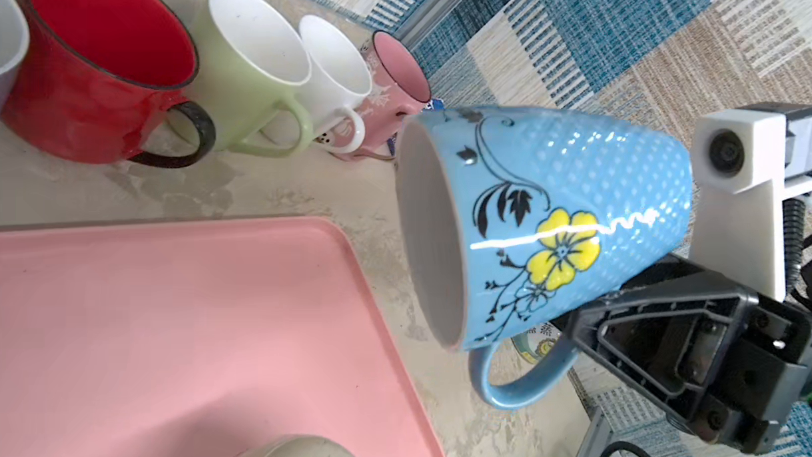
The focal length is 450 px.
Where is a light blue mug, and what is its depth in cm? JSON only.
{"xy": [543, 198], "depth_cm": 13.8}
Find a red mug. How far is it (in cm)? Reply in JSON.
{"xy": [130, 40], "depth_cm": 30.5}
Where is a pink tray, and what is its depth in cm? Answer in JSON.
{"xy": [72, 365], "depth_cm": 24.3}
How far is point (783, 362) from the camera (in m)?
0.191
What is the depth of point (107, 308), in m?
0.268
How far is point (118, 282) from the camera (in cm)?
27.9
